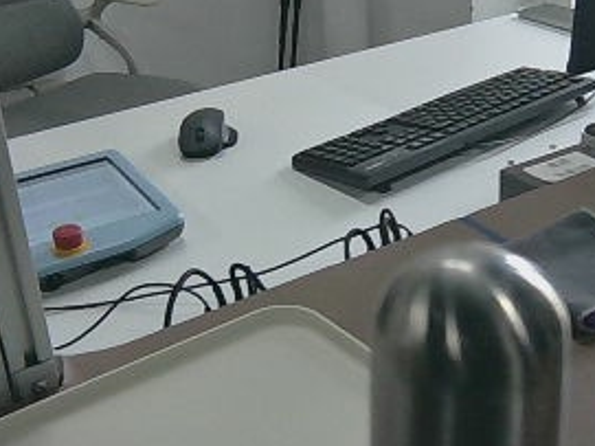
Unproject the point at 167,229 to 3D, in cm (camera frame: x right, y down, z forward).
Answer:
(-13.3, 0.7, 107.0)

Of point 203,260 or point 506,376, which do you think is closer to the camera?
point 506,376

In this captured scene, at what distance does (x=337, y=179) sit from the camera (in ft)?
3.899

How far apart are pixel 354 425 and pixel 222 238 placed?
1.543 feet

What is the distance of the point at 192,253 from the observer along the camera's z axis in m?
1.055

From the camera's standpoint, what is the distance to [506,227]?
0.864 meters

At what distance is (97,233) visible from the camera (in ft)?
3.461

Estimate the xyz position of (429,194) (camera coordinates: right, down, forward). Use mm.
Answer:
(149, -32, 1148)

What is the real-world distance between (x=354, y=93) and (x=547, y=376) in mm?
1359

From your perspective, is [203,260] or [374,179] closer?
[203,260]

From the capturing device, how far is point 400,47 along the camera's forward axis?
1631 millimetres

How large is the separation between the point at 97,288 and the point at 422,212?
1.161ft

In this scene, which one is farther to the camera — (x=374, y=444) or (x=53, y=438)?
(x=53, y=438)

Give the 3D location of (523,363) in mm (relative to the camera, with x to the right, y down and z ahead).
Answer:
(25, 15, 110)

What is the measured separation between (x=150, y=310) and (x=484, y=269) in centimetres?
86.4

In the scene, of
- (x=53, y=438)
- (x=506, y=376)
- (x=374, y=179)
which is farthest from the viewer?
(x=374, y=179)

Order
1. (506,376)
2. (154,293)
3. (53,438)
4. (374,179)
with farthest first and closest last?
(374,179)
(154,293)
(53,438)
(506,376)

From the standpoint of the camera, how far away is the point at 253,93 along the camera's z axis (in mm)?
1481

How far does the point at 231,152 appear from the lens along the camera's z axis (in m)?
1.286

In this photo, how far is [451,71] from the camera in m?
1.514

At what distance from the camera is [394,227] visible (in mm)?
939

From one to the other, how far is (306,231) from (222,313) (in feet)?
1.087

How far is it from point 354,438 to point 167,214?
51.1 centimetres
